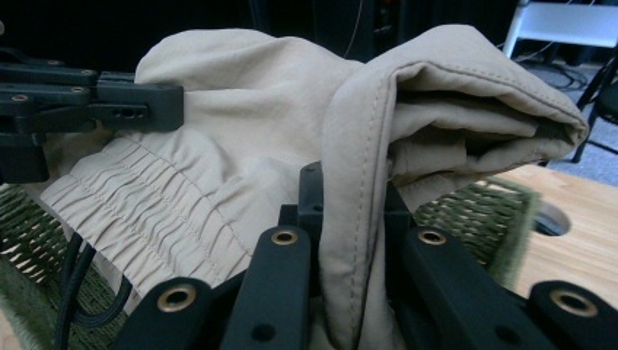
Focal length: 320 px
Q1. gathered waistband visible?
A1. yes

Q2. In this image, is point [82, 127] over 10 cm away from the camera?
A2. yes

